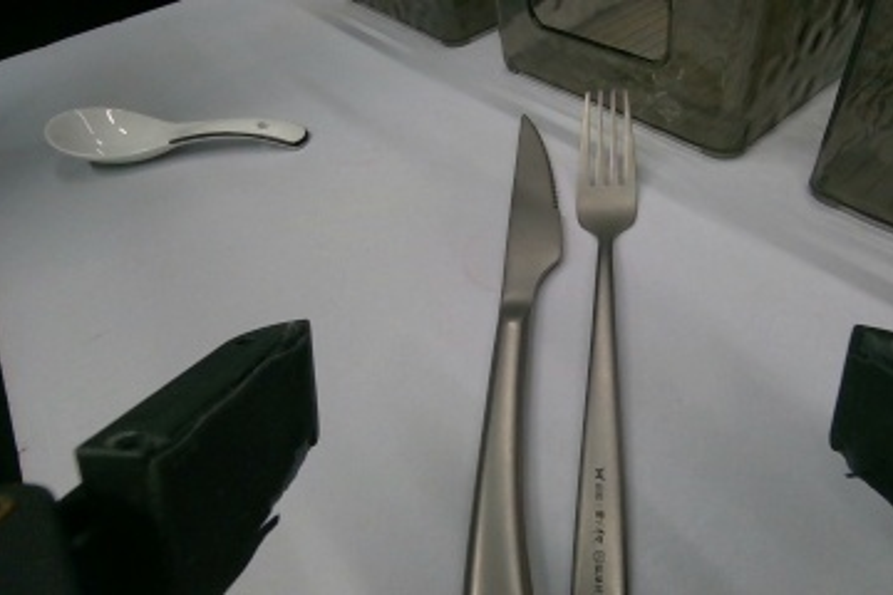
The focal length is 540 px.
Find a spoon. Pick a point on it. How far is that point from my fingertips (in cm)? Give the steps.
Where the fingertips would meet: pixel (560, 328), depth ≈ 11.2 cm
Spoon: pixel (107, 135), depth ≈ 28.7 cm
Forward = object depth - fingertip depth = 28.7 - 11.2 = 17.5 cm
Right of the fingertips ≈ -22.9 cm
Down from the fingertips ≈ -9.4 cm
Total distance = √(forward² + right² + down²) = √(17.5² + (-22.9)² + (-9.4)²) = 30.3 cm
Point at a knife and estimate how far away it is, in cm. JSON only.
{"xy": [497, 559], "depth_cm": 13.2}
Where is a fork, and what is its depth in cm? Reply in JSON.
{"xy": [608, 145], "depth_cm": 23.6}
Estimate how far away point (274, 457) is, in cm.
7.2
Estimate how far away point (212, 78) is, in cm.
35.4
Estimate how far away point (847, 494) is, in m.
0.132
